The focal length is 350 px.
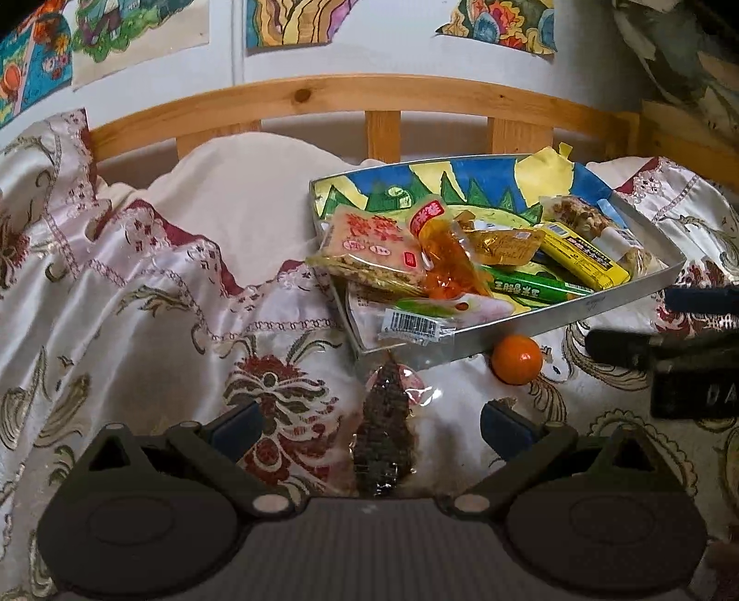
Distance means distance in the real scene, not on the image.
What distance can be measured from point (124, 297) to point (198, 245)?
95 mm

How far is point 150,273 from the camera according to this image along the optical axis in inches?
8.32

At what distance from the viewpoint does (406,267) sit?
22.6 centimetres

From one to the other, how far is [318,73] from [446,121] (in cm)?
20.1

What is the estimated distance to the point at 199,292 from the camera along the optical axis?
241 millimetres

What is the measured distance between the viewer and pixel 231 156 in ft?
1.07

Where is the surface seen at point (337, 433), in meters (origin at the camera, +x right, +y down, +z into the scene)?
(-0.018, 0.058, 0.173)

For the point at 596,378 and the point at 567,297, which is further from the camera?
the point at 567,297

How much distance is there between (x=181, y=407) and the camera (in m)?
0.17

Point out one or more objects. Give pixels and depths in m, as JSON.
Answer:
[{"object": "yellow bar", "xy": [582, 259], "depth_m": 0.254}, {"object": "orange packet", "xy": [448, 259], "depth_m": 0.236}, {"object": "rice cracker pack", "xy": [370, 250], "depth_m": 0.231}, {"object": "patterned satin bedspread", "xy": [139, 287], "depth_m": 0.191}, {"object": "dark seaweed packet", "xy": [386, 430], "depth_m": 0.154}, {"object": "wooden bed rail", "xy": [370, 97], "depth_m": 0.376}]

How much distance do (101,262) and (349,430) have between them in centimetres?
22.1

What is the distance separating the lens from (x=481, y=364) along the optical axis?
0.702ft

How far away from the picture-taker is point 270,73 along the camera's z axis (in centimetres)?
38.3

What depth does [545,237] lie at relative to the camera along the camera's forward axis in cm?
27.5

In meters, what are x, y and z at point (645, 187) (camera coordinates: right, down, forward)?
(0.385, -0.190, 0.339)

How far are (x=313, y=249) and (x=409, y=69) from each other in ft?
1.13

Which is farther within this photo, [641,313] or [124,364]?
[641,313]

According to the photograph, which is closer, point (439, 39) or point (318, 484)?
point (318, 484)
